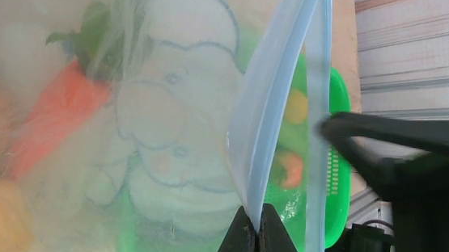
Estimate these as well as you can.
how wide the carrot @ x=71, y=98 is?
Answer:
37 mm
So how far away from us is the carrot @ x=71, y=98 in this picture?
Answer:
282 mm
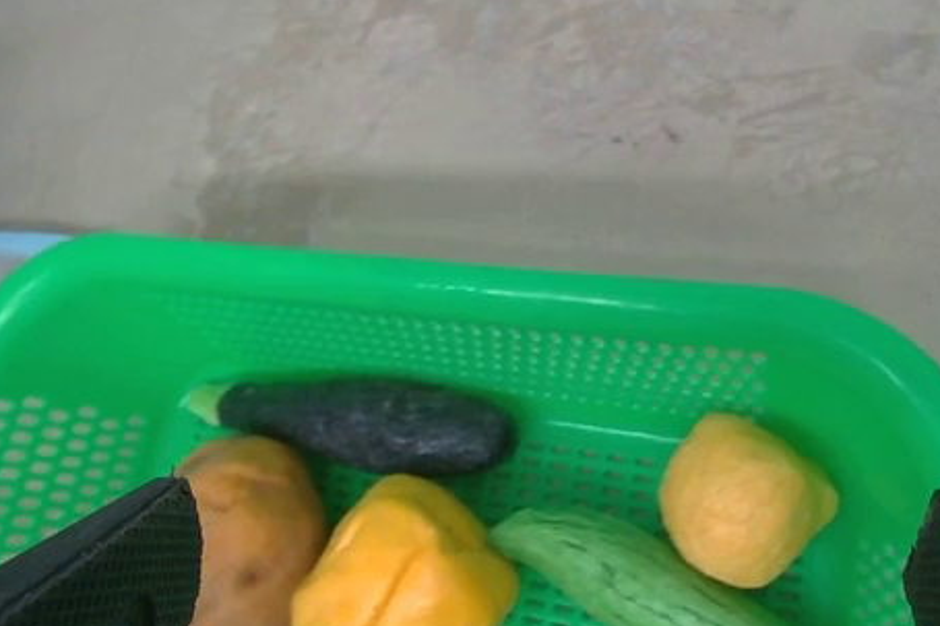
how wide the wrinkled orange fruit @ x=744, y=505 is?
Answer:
51 mm
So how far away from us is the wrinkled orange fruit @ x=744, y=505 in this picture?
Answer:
261 mm
